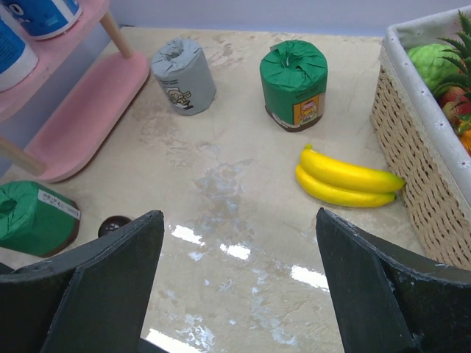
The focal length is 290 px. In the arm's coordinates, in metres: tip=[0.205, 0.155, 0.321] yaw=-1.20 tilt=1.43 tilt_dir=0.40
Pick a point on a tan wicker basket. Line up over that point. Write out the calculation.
Tan wicker basket: pixel (437, 205)
Going straight down, the gripper lands at: (291, 305)
Offset right in the image ≈ 0.188 m
Offset up in the image ≈ 0.089 m
Image right, in the arm's axes = (cos(yaw), sin(yaw)) = (cos(-1.20), sin(-1.20)) = (0.362, -0.932)
Image up, in the arm's axes = (-sin(yaw), cos(yaw)) = (0.932, 0.362)
Move = offset right * image right + offset up * image up = 0.188 * (0.362, -0.932) + 0.089 * (0.932, 0.362) = (0.151, -0.143) m
Goal = tip + move = (0.205, 0.155) + (0.151, -0.143) = (0.356, 0.012) m
Length of the move = sqrt(0.151^2 + (-0.143)^2) = 0.208 m
Already lined up (within 0.02 m)? 0.208 >= 0.02, so no
